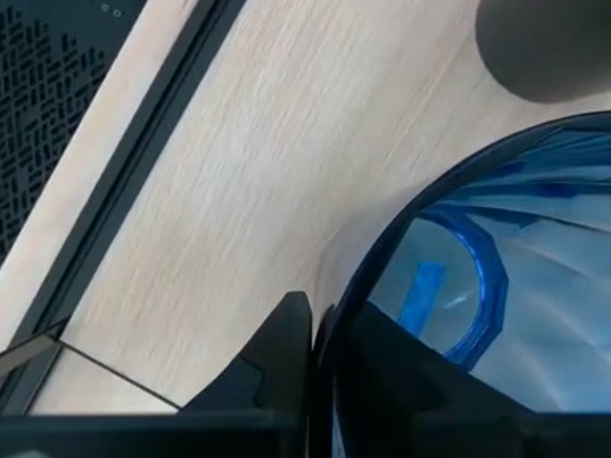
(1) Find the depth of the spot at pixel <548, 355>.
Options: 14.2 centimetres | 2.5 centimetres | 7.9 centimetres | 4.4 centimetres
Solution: 14.2 centimetres
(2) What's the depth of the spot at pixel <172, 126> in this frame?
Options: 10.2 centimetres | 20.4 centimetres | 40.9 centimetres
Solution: 20.4 centimetres
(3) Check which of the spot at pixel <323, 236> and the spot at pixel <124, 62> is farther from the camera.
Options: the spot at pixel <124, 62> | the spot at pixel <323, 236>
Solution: the spot at pixel <124, 62>
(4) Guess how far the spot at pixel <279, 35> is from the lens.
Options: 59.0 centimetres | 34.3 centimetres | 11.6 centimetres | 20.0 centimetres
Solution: 20.0 centimetres
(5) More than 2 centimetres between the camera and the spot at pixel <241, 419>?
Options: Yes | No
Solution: Yes
